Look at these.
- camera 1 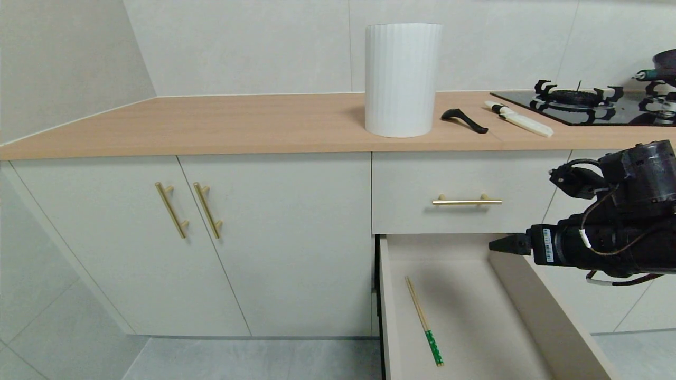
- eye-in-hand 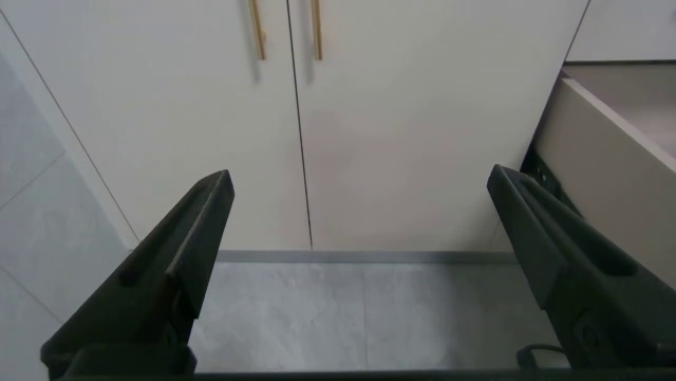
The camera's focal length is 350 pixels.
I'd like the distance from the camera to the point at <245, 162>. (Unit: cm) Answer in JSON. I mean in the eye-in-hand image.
{"result_cm": 61.1}
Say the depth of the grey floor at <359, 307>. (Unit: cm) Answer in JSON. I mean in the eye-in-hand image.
{"result_cm": 77.1}
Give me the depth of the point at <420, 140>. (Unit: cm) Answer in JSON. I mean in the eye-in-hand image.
{"result_cm": 57.9}
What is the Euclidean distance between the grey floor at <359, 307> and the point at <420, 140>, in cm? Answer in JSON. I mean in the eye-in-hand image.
{"result_cm": 40.2}
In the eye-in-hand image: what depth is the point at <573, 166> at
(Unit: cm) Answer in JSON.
{"result_cm": 49.8}
